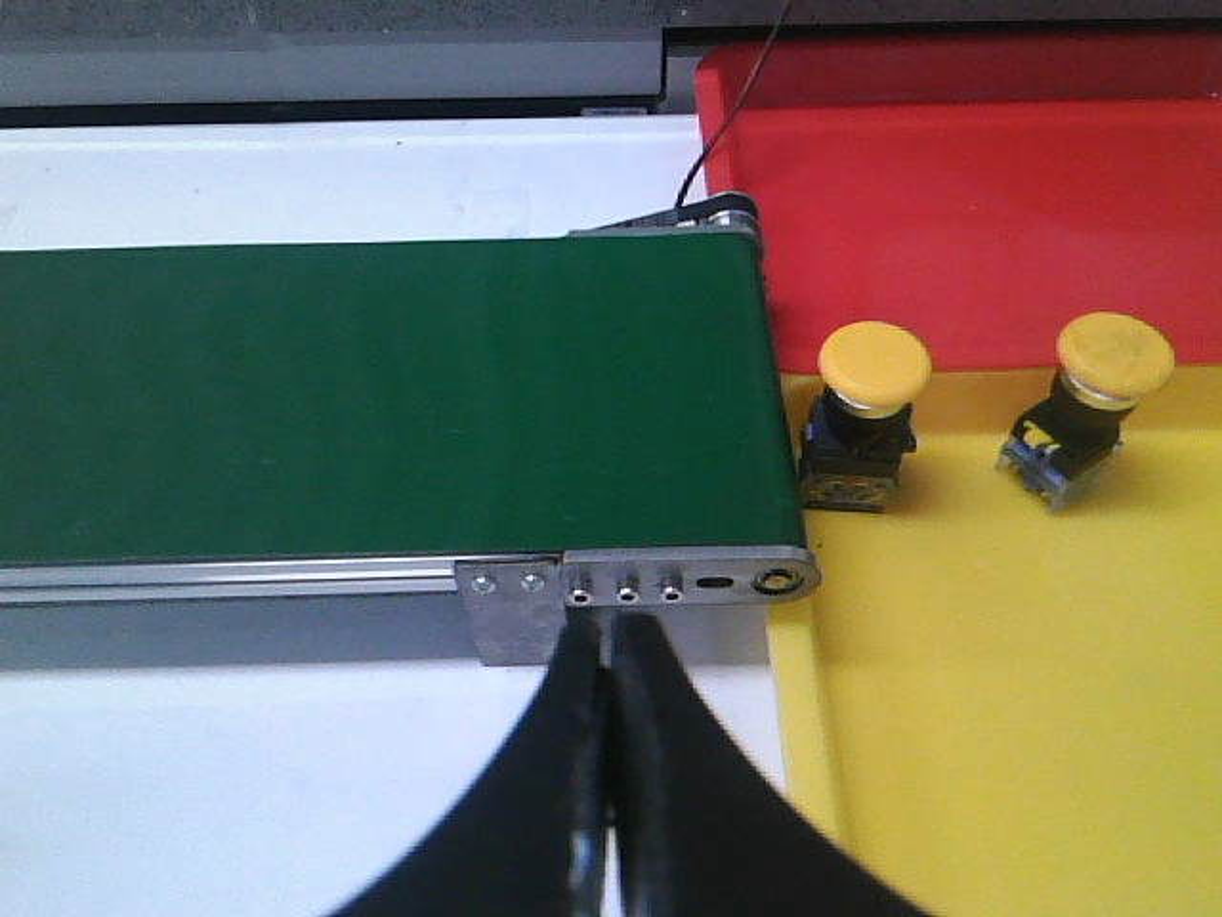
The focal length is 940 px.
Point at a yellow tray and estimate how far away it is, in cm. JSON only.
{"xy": [999, 667], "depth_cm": 33.5}
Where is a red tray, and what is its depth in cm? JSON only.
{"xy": [969, 190], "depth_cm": 50.6}
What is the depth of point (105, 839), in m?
0.310
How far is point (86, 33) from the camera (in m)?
0.510
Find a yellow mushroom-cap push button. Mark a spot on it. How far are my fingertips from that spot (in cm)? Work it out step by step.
Where the fingertips would meet: pixel (628, 694), depth ≈ 11.7 cm
Yellow mushroom-cap push button: pixel (875, 367), depth ≈ 32.4 cm
Forward = object depth - fingertip depth = 32.4 - 11.7 = 20.7 cm
Right of the fingertips ≈ 9.0 cm
Down from the fingertips ≈ -5.6 cm
Distance = √(forward² + right² + down²) = √(20.7² + 9.0² + (-5.6)²) = 23.3 cm
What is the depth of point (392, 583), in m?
0.301
